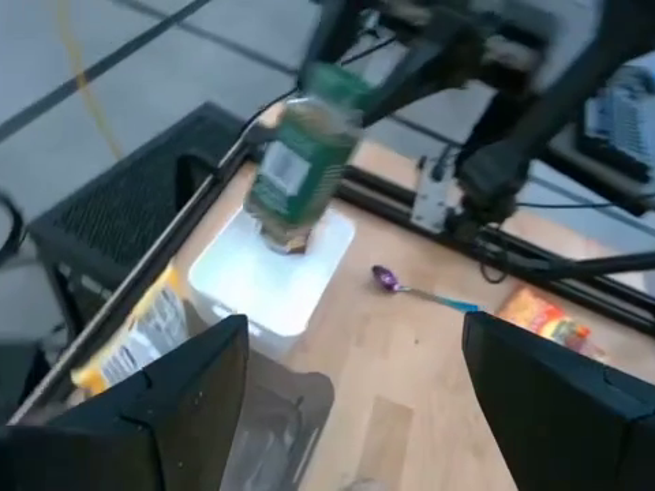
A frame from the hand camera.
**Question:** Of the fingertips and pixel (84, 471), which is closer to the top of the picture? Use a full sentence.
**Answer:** The fingertips are nearer the top of the picture than pixel (84, 471).

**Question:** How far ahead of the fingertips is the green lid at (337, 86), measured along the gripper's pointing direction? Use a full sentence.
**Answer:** Only counting the approach direction, the green lid at (337, 86) is forward of the fingertip plane by 171 mm.

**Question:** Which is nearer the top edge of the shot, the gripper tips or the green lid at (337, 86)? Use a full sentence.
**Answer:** The green lid at (337, 86) is nearer the top of the shot than the gripper tips.

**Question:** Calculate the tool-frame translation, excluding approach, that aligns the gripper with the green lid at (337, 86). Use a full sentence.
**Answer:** The alignment correction needed for the green lid at (337, 86) in the gripper frame is 4 mm to the right and 57 mm up.

